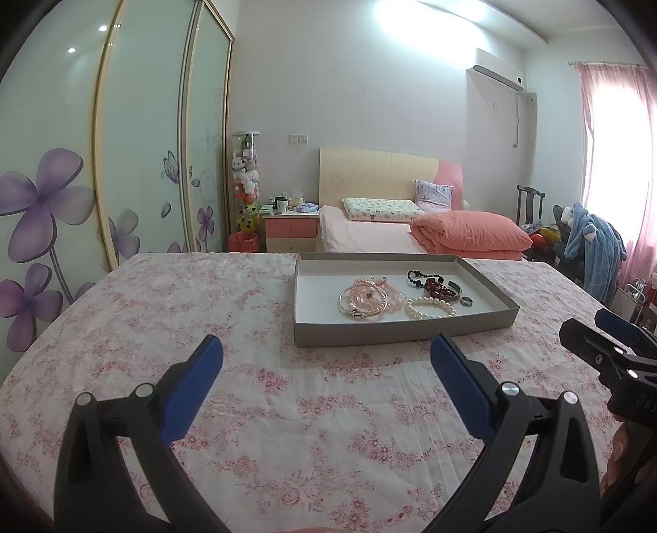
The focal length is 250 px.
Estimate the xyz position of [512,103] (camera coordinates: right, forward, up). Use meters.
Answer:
(2.272, 1.952, 2.021)

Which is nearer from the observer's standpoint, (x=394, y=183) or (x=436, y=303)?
(x=436, y=303)

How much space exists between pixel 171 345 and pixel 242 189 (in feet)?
6.655

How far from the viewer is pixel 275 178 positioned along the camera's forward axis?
222.8cm

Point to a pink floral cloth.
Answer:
(288, 410)

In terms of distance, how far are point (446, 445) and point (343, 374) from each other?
128 millimetres

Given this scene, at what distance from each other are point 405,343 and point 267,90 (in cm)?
243.3

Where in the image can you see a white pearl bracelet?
[430, 308]

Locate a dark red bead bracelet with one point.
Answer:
[435, 284]

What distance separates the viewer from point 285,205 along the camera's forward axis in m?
2.108

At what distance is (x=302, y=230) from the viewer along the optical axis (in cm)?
208.6

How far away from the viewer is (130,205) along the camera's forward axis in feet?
2.820

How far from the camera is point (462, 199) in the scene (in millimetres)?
2323

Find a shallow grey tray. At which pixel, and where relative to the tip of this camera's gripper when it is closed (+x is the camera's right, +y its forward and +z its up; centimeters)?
(394,331), offset (7.7, 14.6, -3.9)

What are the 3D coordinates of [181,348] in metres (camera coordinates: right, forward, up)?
(-0.175, 0.254, -0.097)

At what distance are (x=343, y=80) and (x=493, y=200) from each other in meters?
2.142

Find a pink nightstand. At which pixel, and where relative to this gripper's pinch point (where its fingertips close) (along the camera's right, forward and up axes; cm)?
(290,233), offset (-30.8, 196.4, 31.7)

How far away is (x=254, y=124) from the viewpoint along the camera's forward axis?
1998 millimetres

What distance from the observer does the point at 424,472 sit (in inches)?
5.40

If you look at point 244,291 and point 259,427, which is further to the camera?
point 244,291

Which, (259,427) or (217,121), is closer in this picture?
(259,427)

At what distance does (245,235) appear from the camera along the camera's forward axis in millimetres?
2123

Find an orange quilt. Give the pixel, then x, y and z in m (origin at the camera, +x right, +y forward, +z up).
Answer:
(468, 235), at (0.775, 1.227, 0.173)
